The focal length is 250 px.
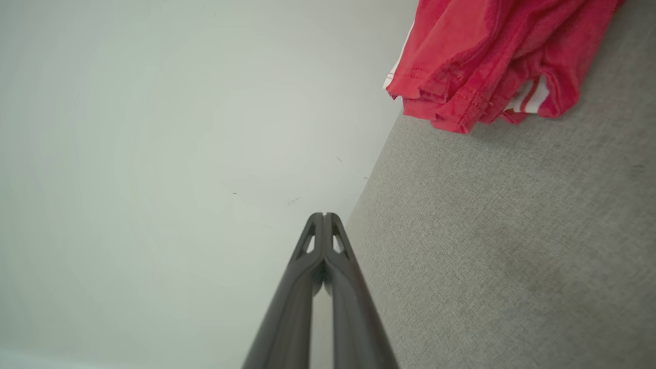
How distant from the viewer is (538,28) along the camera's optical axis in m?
0.102

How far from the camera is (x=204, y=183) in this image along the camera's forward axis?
0.374m

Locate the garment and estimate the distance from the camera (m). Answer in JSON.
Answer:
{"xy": [487, 57], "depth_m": 0.112}

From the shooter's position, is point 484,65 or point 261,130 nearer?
point 484,65

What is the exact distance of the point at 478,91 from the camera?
0.379 feet

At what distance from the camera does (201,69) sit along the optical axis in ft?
1.122

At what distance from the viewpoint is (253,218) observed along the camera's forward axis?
40.0 cm

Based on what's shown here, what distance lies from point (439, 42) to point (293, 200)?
0.312 m

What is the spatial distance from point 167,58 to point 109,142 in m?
0.144

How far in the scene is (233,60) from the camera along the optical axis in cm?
35.6

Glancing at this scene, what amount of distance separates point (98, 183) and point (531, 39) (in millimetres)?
513

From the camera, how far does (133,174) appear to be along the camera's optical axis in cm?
36.0

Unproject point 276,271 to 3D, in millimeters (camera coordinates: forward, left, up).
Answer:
(437, 89, -150)

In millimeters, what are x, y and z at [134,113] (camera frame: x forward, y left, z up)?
(336, 263, 98)

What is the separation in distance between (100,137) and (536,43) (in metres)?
0.478

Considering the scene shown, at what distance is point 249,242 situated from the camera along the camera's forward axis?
0.414 m

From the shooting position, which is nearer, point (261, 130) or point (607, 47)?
point (607, 47)

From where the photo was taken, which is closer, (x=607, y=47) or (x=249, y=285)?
(x=607, y=47)
